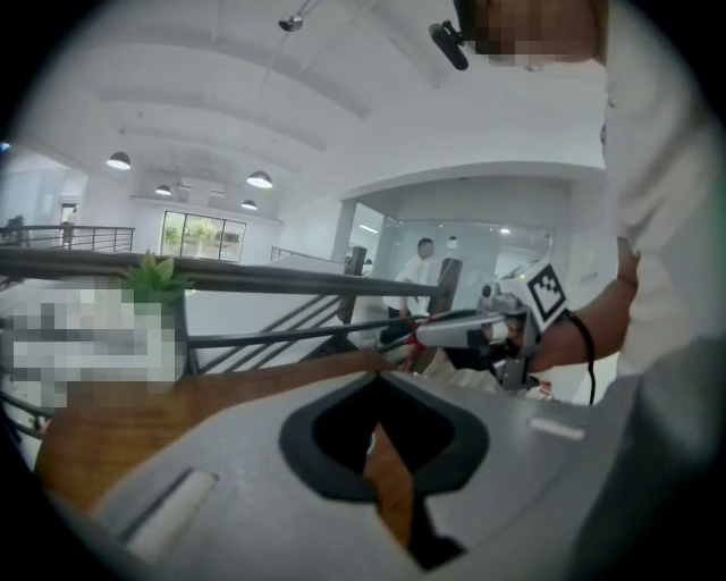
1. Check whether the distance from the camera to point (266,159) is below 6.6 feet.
no
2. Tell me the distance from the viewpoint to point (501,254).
approximately 10.0 feet
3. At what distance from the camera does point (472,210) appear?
approximately 10.8 feet
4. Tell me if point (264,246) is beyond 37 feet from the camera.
no
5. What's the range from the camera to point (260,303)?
approximately 6.0 feet
